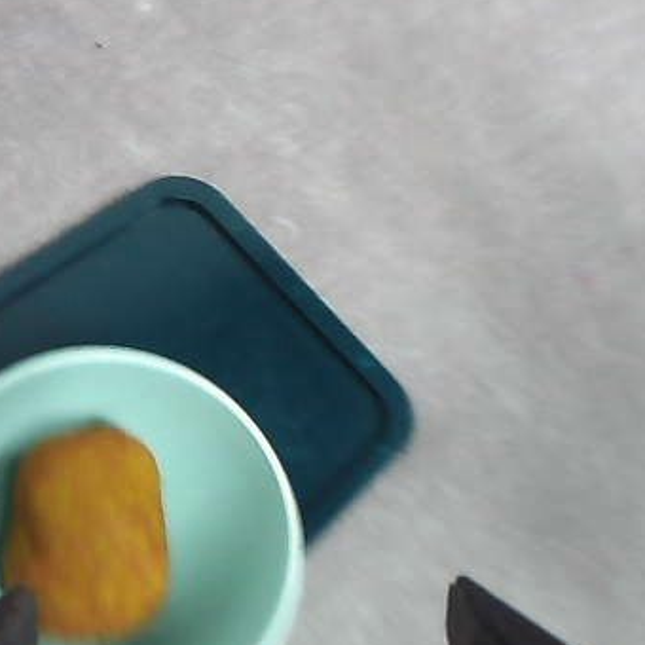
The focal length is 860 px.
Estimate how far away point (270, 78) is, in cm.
44.6
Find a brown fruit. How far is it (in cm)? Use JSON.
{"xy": [86, 545], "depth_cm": 27.9}
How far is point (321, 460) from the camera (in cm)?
36.2
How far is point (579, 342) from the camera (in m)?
0.436
